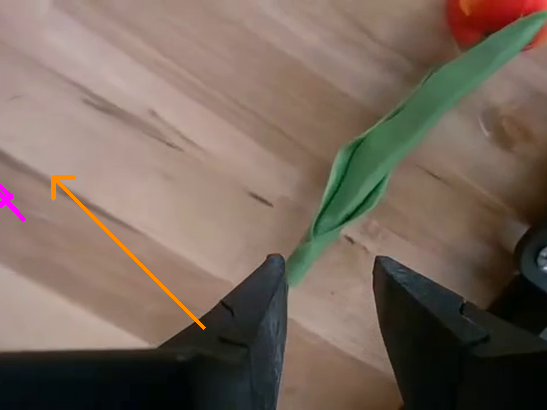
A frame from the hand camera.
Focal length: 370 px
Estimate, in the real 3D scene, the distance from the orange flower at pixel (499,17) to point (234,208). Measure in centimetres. 10.7 cm.
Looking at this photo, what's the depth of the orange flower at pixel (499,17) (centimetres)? 9.8 cm.
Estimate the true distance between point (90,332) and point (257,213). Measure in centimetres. 9.1 cm.
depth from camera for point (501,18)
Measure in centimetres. 9.8 cm.
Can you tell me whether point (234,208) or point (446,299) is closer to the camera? Point (446,299).
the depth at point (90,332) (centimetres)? 16.4 cm.
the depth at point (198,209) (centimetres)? 14.7 cm.
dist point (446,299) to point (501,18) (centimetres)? 8.1 cm.
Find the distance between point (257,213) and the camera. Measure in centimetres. 14.6 cm.
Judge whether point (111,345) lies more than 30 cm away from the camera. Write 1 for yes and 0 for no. 0
